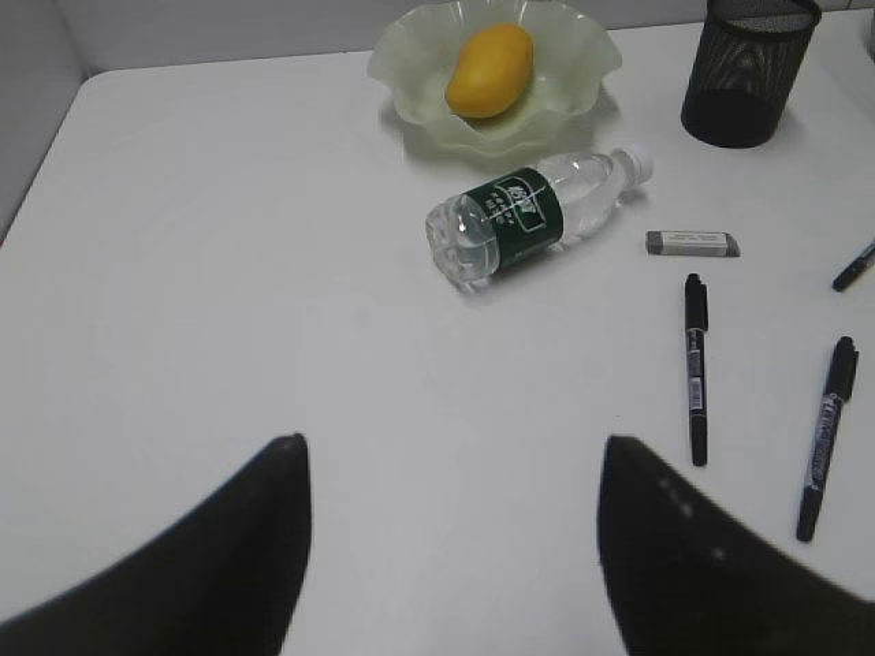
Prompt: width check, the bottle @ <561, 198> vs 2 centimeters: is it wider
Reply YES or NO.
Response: YES.

